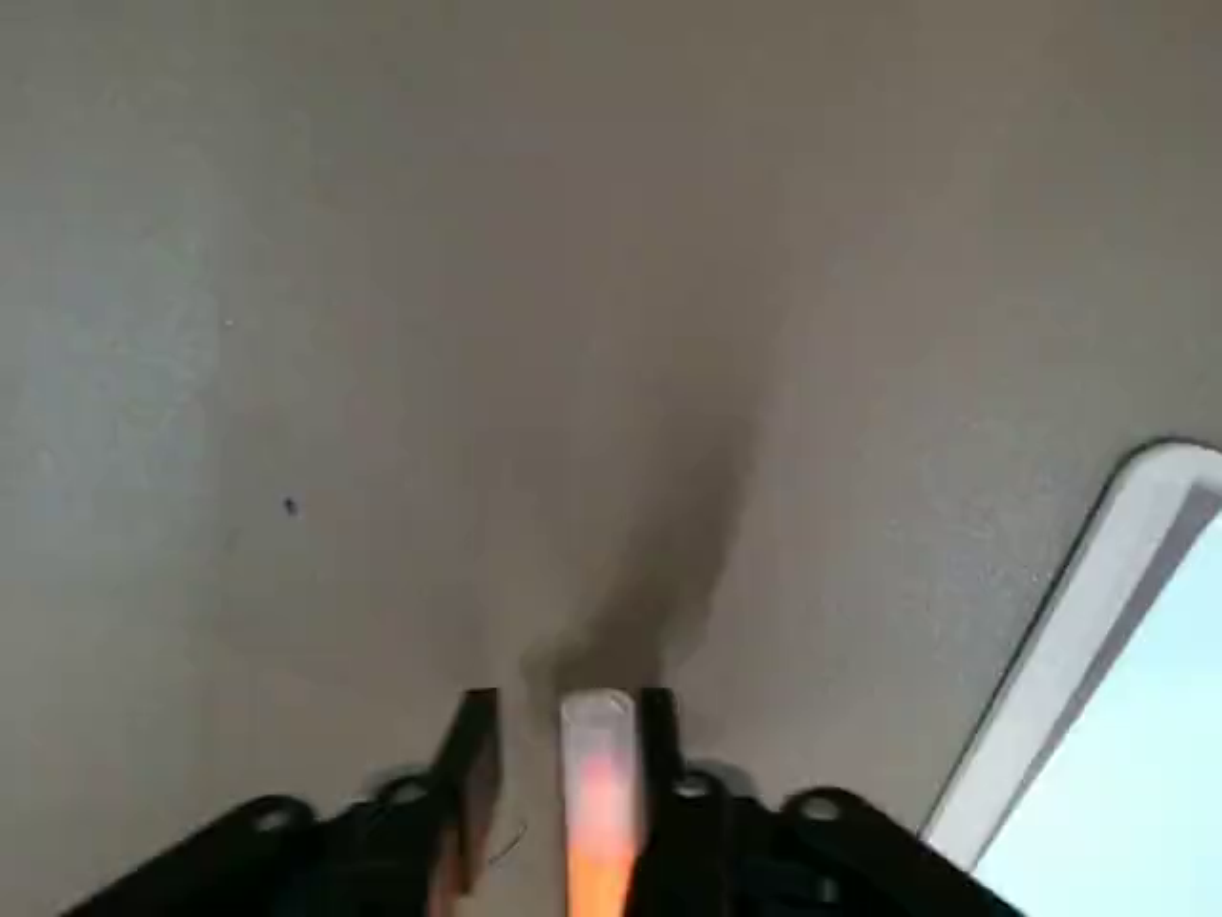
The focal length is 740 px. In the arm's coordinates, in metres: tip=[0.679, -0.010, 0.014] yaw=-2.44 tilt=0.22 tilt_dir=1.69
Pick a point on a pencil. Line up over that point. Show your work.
Pencil: at (602, 805)
Going straight down, the gripper lands at: (579, 696)
Offset right in the image: about 0.006 m
Offset up in the image: about -0.026 m
Image right, in the arm's axes = (cos(yaw), sin(yaw)) = (cos(-2.44), sin(-2.44)) = (-0.764, -0.645)
Image up, in the arm's axes = (-sin(yaw), cos(yaw)) = (0.645, -0.764)
Move = offset right * image right + offset up * image up = 0.006 * (-0.764, -0.645) + (-0.026) * (0.645, -0.764) = (-0.021, 0.016) m
Target = tip + move = (0.679, -0.010) + (-0.021, 0.016) = (0.658, 0.006) m
Distance to move = sqrt((-0.021)^2 + 0.016^2) = 0.026 m
Lined up before the move (within 0.02 m)? 0.026 >= 0.02, so no
